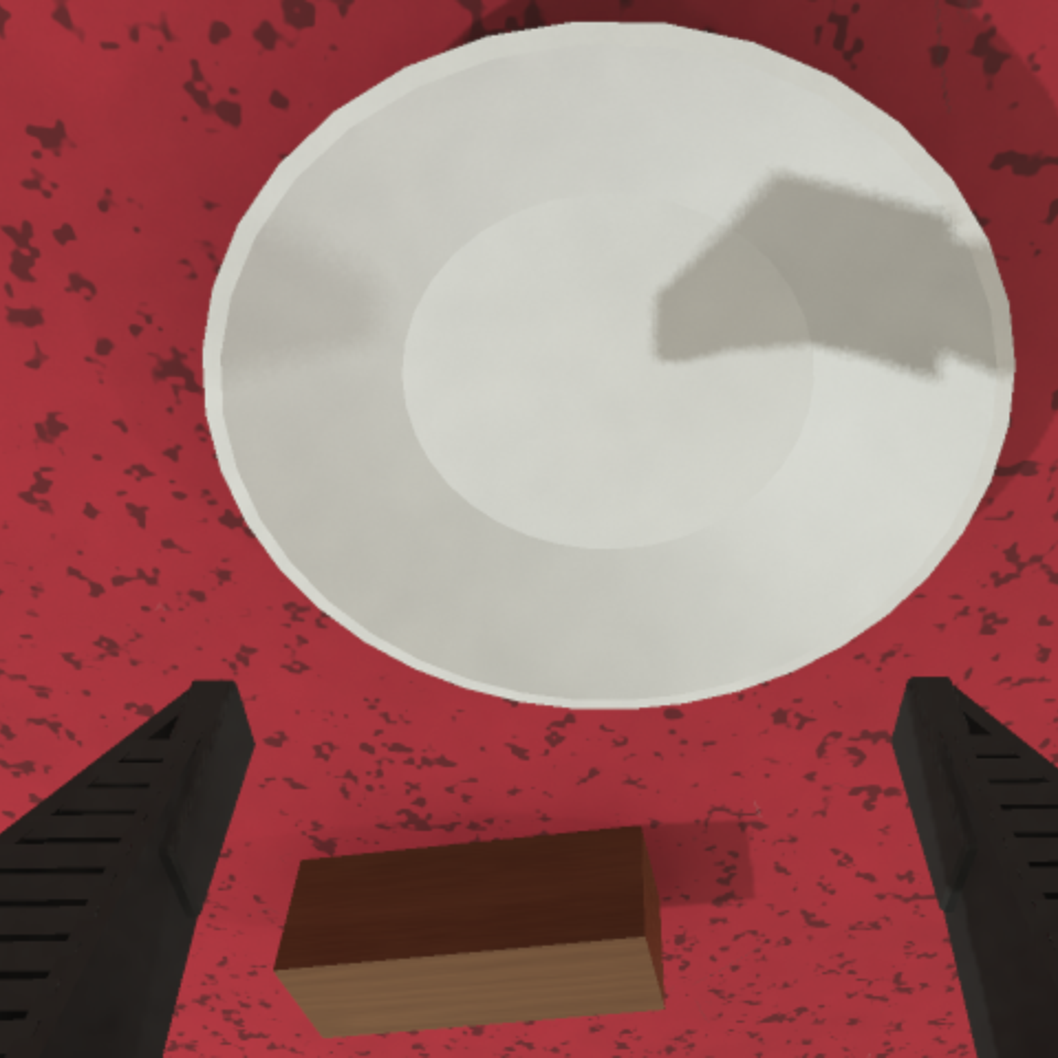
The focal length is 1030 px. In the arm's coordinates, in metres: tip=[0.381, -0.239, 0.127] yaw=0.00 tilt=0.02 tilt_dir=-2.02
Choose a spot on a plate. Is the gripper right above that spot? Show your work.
Plate: at (609, 364)
Going straight down, the gripper lands at: (581, 409)
Gap right in the picture ≈ 0.006 m
Gap up in the picture ≈ 0.010 m
Picture right, in the arm's axes = (cos(yaw), sin(yaw)) = (cos(0.00), sin(0.00)) = (1.000, 0.000)
Picture up, in the arm's axes = (-sin(yaw), cos(yaw)) = (0.000, 1.000)
Move = gap right · picture right + gap up · picture up = 0.006 · (1.000, 0.000) + 0.010 · (0.000, 1.000) = (0.006, 0.010) m
New position = tip + move = (0.381, -0.239) + (0.006, 0.010) = (0.387, -0.229) m
Length of the move = √(0.006² + 0.010²) = 0.012 m
Lined up (within 0.02 m)? 0.012 < 0.02, so yes
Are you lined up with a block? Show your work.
Block: at (474, 933)
Going straight down, the gripper lands at: (581, 409)
Gap right in the picture ≈ -0.030 m
Gap up in the picture ≈ -0.154 m
Picture right, in the arm's axes = (cos(yaw), sin(yaw)) = (cos(0.00), sin(0.00)) = (1.000, 0.000)
Picture up, in the arm's axes = (-sin(yaw), cos(yaw)) = (0.000, 1.000)
Move = gap right · picture right + gap up · picture up = -0.030 · (1.000, 0.000) + (-0.154) · (0.000, 1.000) = (-0.030, -0.154) m
New position = tip + move = (0.381, -0.239) + (-0.030, -0.154) = (0.351, -0.393) m
Length of the move = √((-0.030)² + (-0.154)²) = 0.157 m
Lined up (within 0.02 m)? 0.157 ≥ 0.02, so no
